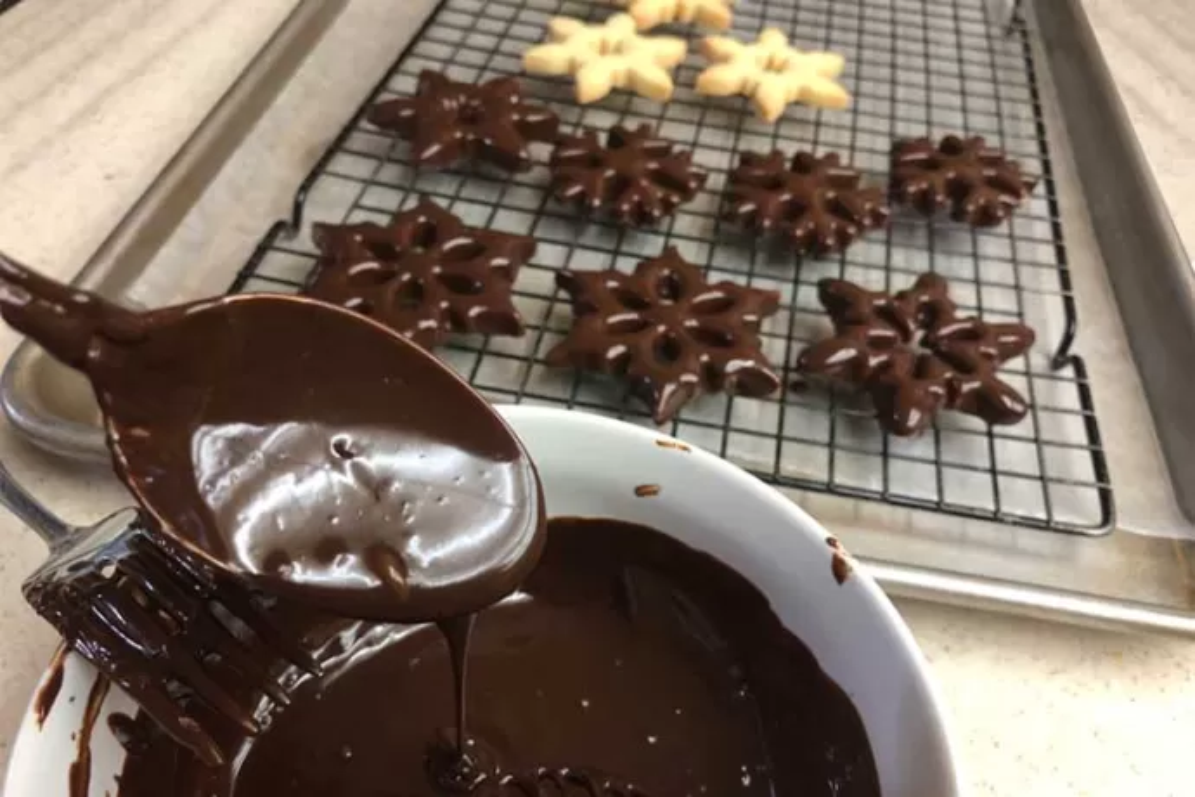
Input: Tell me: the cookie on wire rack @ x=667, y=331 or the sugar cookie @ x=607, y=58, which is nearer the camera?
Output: the cookie on wire rack
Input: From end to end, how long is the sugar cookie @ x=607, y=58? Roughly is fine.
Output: 6 cm
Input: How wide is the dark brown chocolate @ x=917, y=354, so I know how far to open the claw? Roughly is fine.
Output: 6 cm
